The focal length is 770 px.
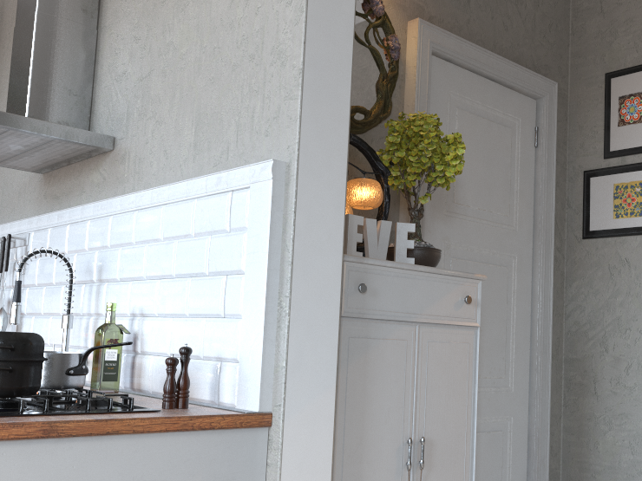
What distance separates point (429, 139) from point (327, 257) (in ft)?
2.22

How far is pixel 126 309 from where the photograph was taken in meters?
2.61

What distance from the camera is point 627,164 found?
3425mm

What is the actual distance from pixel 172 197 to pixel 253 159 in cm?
39

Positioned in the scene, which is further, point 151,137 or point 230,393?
point 151,137

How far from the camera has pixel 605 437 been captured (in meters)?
3.33

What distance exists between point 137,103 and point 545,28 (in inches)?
77.5

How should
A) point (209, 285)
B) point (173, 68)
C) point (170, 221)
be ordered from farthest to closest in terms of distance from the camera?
point (173, 68) → point (170, 221) → point (209, 285)

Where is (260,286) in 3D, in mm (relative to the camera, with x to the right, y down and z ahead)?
(-156, 121, 2027)

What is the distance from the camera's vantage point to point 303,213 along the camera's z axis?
2.04 meters

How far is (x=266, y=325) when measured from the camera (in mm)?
2003

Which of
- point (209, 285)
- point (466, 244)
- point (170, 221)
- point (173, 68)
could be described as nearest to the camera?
point (209, 285)

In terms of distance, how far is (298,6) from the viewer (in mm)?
2119

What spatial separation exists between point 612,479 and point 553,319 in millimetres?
759

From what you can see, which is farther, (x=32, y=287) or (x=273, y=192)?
(x=32, y=287)

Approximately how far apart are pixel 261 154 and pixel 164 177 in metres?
0.56

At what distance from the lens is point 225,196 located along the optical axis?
221cm

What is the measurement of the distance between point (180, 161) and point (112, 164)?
519 mm

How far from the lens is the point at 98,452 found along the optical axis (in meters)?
1.71

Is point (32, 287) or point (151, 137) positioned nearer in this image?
point (151, 137)

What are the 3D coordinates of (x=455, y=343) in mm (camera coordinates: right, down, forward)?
(434, 335, 2458)

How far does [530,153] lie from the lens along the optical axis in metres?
3.46

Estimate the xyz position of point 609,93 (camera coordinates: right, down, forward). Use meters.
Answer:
(1.36, -0.70, 3.54)
